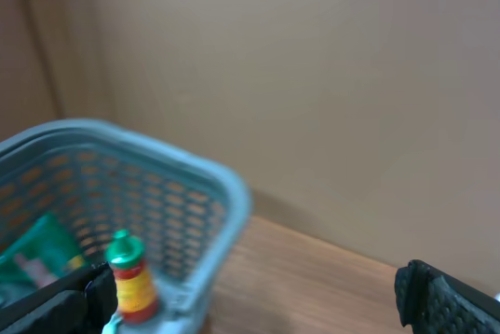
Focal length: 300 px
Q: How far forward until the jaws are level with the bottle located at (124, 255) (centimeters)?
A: I'd say 20.8 cm.
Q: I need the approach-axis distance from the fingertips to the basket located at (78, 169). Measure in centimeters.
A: About 30.7 cm.
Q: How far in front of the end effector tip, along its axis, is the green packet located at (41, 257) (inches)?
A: 9.3 in forward.
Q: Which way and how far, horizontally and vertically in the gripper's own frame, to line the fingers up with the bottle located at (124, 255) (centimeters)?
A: The alignment correction needed for the bottle located at (124, 255) in the gripper's frame is 16.3 cm to the left and 18.0 cm down.
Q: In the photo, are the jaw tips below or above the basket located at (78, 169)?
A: The jaw tips appear below the basket located at (78, 169) in the photo.
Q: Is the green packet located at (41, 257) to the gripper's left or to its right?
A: Hmm, left.
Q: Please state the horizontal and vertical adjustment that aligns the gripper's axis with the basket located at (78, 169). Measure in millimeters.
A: To line the gripper up with the basket located at (78, 169) in its own frame, it should move 255 mm to the left and 114 mm down.
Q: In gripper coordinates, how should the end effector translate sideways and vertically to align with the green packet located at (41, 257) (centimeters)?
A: It's 29.3 cm to the left and 21.1 cm down in the gripper's frame.
